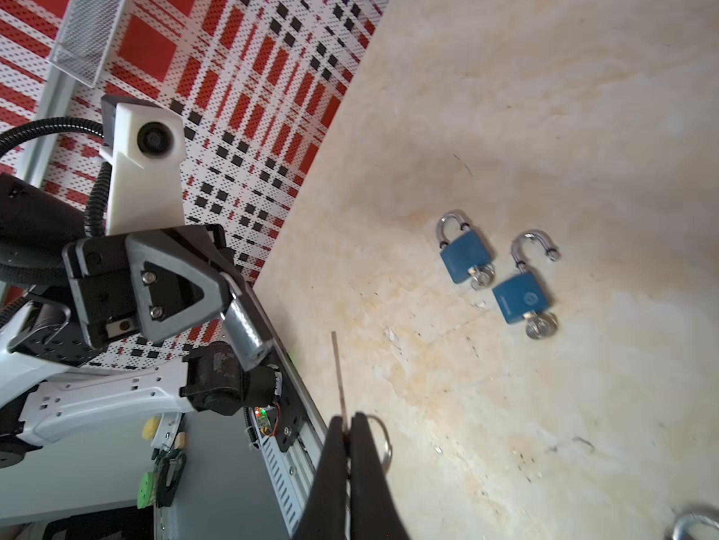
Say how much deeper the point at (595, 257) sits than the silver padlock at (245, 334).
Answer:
10.9 centimeters
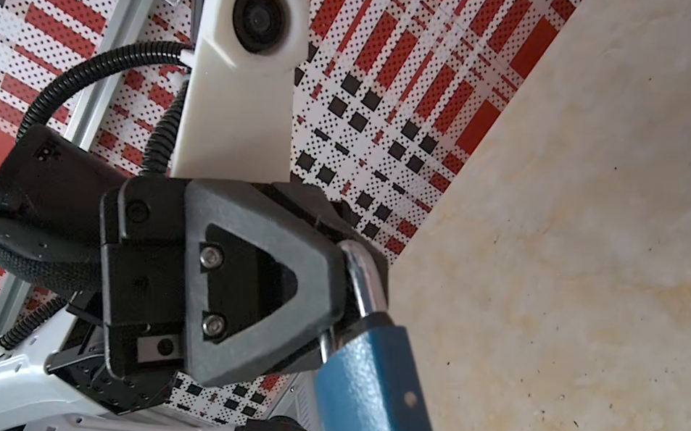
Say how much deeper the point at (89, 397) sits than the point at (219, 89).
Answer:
10.9 centimeters
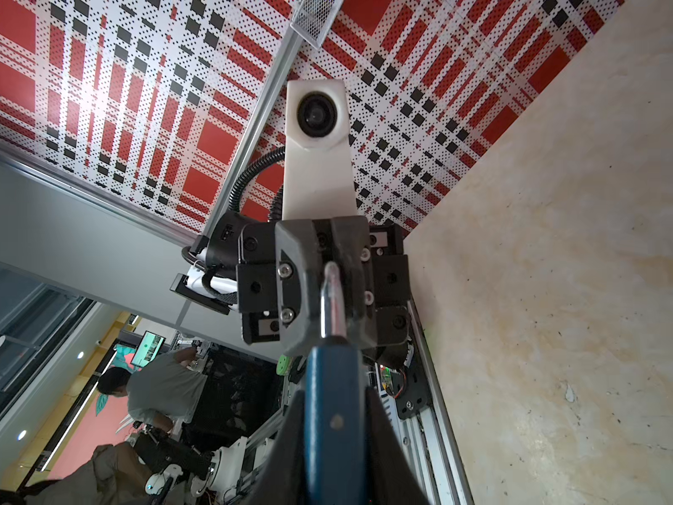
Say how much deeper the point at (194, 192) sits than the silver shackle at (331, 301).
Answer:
59.7 centimeters
